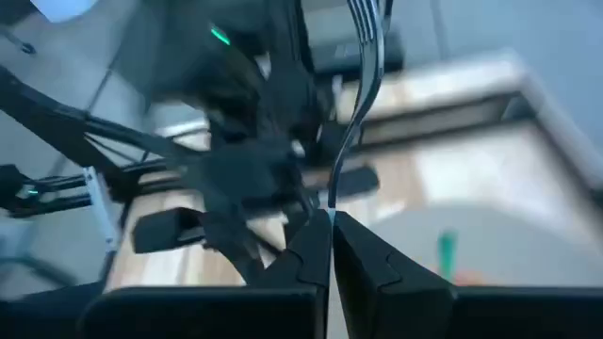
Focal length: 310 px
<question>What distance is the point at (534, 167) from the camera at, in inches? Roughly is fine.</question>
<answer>I'd say 17 inches.</answer>
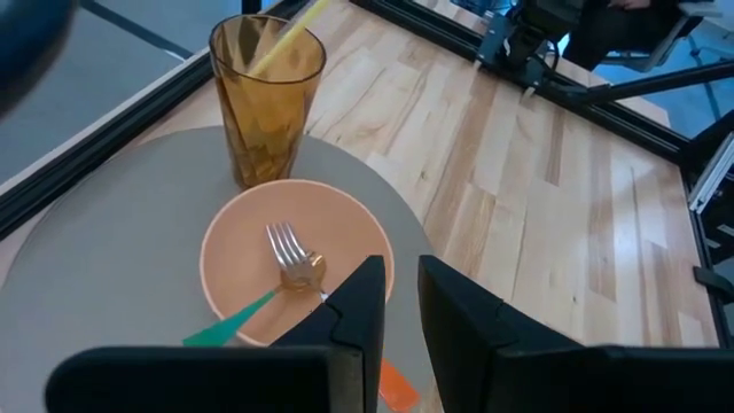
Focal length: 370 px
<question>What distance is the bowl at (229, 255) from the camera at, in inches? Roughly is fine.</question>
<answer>I'd say 12 inches.</answer>
